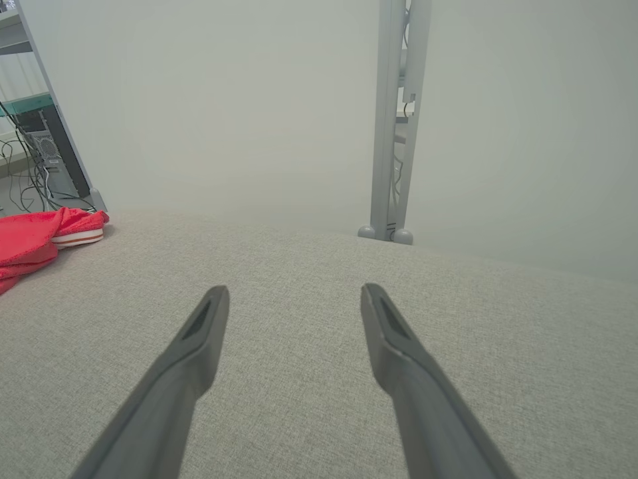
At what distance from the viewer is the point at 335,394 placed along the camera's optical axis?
0.743 feet

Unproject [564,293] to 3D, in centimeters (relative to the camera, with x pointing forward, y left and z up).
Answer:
(33.7, -24.2, -5.3)

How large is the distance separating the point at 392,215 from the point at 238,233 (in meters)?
0.37

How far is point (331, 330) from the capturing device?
280mm

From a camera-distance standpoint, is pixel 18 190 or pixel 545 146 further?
pixel 18 190

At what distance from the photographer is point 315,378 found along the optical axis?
239 millimetres

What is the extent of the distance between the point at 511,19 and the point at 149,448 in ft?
2.10

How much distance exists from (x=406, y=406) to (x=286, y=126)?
27.33 inches

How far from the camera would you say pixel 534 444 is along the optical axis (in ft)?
0.64

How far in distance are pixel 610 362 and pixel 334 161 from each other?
550 mm

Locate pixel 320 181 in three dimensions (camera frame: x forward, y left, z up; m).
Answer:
(0.734, 0.000, 0.126)

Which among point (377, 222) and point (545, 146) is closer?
point (545, 146)

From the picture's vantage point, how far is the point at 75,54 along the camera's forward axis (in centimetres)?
81.9

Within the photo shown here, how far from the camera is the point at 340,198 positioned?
73.4cm

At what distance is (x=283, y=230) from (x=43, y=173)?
1.81 meters

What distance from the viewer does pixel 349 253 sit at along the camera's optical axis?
0.41 meters

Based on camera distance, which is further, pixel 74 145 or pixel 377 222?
pixel 74 145

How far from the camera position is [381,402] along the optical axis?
22.1cm

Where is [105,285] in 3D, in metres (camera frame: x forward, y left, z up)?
(0.350, 0.245, -0.052)

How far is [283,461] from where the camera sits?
7.42 inches

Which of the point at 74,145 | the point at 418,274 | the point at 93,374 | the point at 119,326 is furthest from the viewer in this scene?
the point at 74,145

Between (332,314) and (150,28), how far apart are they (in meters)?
0.77

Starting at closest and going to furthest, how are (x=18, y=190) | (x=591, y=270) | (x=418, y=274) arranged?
(x=418, y=274), (x=591, y=270), (x=18, y=190)
